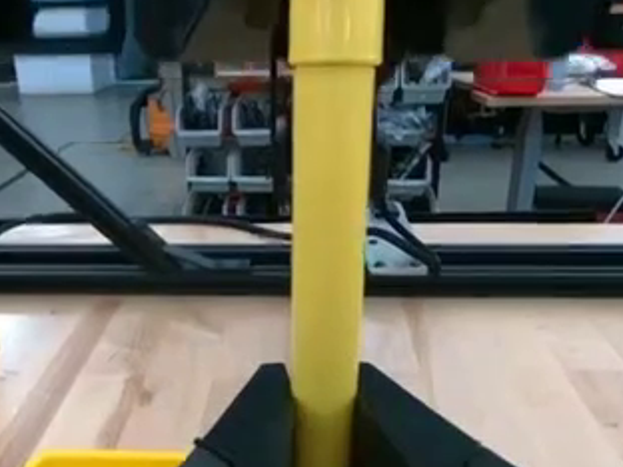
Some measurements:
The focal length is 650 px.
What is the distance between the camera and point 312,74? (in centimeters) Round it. About 8 cm
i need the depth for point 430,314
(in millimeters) About 516 mm
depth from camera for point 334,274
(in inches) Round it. About 3 in
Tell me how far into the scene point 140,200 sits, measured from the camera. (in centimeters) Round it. About 308 cm
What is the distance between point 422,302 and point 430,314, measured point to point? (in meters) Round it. About 0.02 m
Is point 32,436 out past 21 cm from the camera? Yep
